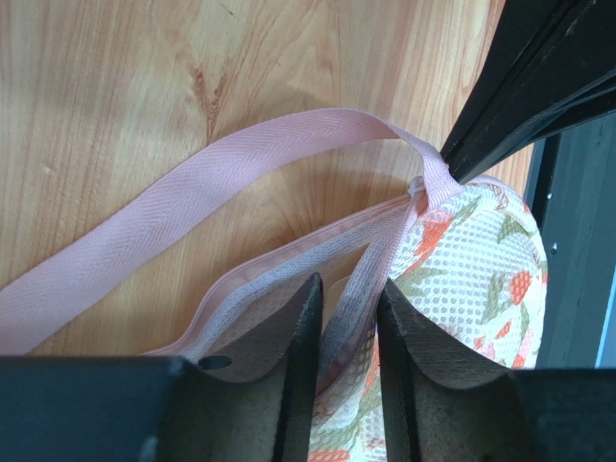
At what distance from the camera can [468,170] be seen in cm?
13.5

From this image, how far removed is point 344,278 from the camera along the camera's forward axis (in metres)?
0.139

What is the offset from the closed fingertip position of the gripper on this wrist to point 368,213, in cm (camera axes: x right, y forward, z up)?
(0.7, 0.1, 2.7)

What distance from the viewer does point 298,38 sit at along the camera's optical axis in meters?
0.165

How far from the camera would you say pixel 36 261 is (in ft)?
0.430

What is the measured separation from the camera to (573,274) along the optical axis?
11.46 inches

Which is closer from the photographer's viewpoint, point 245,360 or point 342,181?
point 245,360

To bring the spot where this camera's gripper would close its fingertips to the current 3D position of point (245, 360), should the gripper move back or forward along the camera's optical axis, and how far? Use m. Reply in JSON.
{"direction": "back", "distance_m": 0.071}

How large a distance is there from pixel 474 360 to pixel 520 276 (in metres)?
0.112

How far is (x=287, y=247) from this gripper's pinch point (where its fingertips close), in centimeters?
2.7

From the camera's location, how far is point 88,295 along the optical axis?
0.138m

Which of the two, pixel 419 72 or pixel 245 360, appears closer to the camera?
pixel 245 360

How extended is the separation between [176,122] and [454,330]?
123mm

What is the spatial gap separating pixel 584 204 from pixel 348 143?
0.224 metres

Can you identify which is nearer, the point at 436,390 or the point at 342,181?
the point at 436,390

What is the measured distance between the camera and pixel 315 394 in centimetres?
12.0

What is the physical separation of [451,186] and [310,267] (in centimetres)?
5.6

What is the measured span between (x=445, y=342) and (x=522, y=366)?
124 mm

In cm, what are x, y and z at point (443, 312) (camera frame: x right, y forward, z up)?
(5.0, 14.9, -3.0)

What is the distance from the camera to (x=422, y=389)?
0.195ft

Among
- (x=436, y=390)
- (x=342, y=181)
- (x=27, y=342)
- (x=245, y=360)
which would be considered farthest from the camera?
(x=342, y=181)

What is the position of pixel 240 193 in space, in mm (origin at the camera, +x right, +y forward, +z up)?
(-25, 161, 14)

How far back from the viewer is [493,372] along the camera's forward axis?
0.066 metres

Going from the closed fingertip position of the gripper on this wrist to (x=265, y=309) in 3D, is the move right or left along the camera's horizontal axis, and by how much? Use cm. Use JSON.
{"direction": "left", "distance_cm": 2.9}

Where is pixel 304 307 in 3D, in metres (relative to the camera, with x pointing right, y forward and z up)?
(-0.001, 0.110, -0.020)

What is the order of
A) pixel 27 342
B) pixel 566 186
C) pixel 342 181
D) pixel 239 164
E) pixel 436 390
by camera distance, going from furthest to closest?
pixel 566 186 → pixel 342 181 → pixel 239 164 → pixel 27 342 → pixel 436 390

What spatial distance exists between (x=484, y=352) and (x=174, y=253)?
12.4 cm
